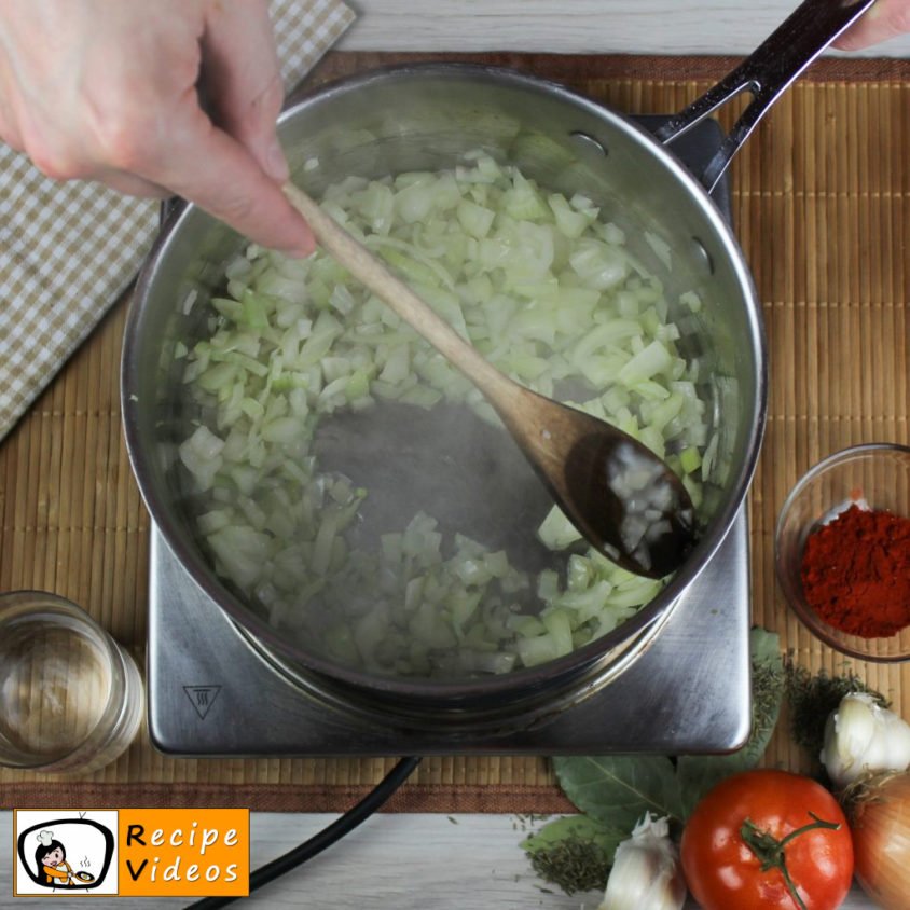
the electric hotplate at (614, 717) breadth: 24.6 cm.
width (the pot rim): 22.7 cm.
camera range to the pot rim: 54.7 cm.
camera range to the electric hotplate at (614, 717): 64.0 cm.
